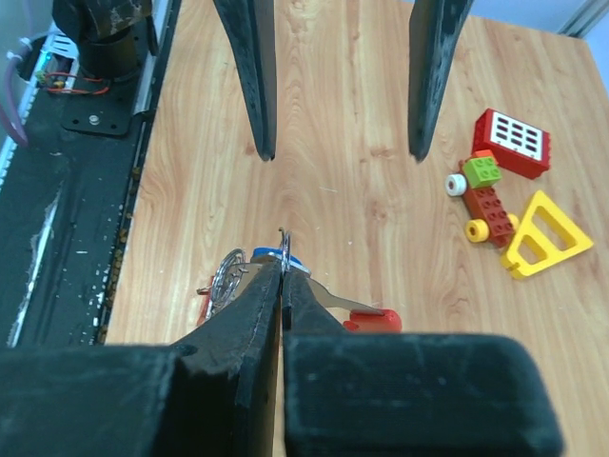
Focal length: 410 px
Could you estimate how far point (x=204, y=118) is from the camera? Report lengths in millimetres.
495 mm
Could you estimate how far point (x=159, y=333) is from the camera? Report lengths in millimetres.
382 mm
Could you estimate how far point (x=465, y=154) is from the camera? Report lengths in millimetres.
563 mm
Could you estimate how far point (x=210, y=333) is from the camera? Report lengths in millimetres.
85 mm
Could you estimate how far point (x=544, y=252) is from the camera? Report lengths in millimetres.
503 mm
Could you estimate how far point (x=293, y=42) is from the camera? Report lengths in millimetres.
581 mm
